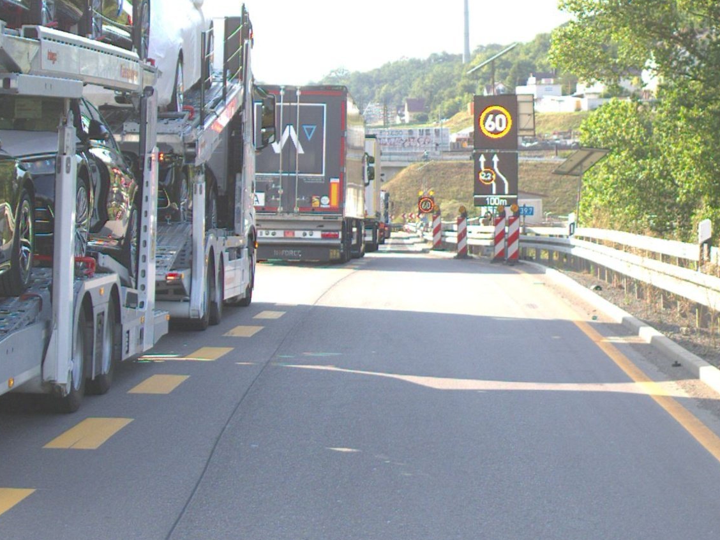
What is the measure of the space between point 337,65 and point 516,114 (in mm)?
18871

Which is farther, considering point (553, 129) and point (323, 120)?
point (553, 129)

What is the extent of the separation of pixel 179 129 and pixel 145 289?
3571 mm

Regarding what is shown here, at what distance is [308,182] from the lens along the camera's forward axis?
4911 cm

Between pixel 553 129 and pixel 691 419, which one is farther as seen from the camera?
pixel 553 129

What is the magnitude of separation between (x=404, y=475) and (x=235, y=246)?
12.1m

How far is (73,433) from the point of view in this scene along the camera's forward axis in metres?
13.3

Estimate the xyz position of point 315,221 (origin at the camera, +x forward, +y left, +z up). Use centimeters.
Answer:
(4944, 100, 109)

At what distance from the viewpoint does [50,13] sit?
45.0 ft

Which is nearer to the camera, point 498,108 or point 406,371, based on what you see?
point 406,371

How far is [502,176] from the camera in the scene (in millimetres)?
67190

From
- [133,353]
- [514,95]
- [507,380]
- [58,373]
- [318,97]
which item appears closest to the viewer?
[58,373]

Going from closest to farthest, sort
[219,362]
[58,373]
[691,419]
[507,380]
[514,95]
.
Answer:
1. [58,373]
2. [691,419]
3. [507,380]
4. [219,362]
5. [514,95]

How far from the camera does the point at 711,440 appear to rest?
532 inches

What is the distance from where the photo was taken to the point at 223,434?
13.5 meters

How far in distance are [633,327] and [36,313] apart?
1292 cm

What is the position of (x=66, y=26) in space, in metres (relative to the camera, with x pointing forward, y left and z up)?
(12.93, 1.74, 1.44)

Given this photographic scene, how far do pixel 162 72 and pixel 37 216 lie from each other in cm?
519

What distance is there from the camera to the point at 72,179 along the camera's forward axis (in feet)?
43.4

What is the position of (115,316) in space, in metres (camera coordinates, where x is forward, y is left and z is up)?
(14.97, 1.68, -0.32)

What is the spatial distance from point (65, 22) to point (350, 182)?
3475 cm

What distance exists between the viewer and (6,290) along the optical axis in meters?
13.4

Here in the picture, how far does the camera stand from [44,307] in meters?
13.4
